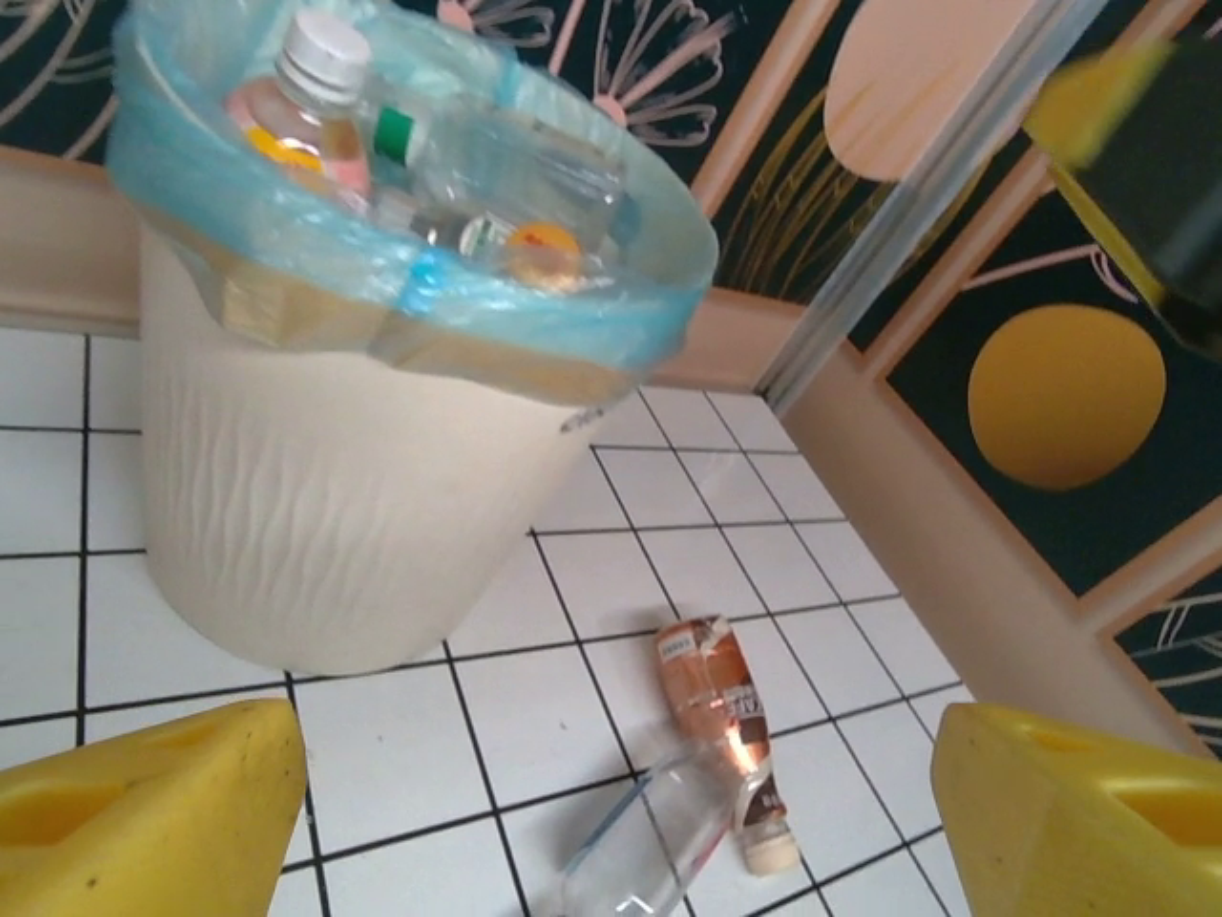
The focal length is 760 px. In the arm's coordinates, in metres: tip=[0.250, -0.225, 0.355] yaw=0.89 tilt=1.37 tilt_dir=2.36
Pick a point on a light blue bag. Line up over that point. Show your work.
Light blue bag: pixel (631, 287)
Spot straight below the gripper: below the picture
Gap right in the picture ≈ 0.023 m
Gap up in the picture ≈ 0.209 m
Picture right, in the arm's axes = (cos(yaw), sin(yaw)) = (cos(0.89), sin(0.89)) = (0.629, 0.777)
Picture up, in the arm's axes = (-sin(yaw), cos(yaw)) = (-0.777, 0.629)
Move = gap right × picture right + gap up × picture up = 0.023 × (0.629, 0.777) + 0.209 × (-0.777, 0.629) = (-0.148, 0.149) m
New position = tip + move = (0.250, -0.225) + (-0.148, 0.149) = (0.102, -0.076) m
Distance to move = √((-0.148)² + 0.149²) = 0.210 m
Already lined up (within 0.02 m)? 0.210 ≥ 0.02, so no
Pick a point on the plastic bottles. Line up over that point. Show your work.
Plastic bottles: pixel (711, 673)
Spot straight below the gripper: below the picture
Gap right in the picture ≈ 0.213 m
Gap up in the picture ≈ 0.255 m
Picture right, in the arm's axes = (cos(yaw), sin(yaw)) = (cos(0.89), sin(0.89)) = (0.629, 0.777)
Picture up, in the arm's axes = (-sin(yaw), cos(yaw)) = (-0.777, 0.629)
Move = gap right × picture right + gap up × picture up = 0.213 × (0.629, 0.777) + 0.255 × (-0.777, 0.629) = (-0.064, 0.326) m
New position = tip + move = (0.250, -0.225) + (-0.064, 0.326) = (0.186, 0.101) m
Distance to move = √((-0.064)² + 0.326²) = 0.332 m
Already lined up (within 0.02 m)? 0.332 ≥ 0.02, so no
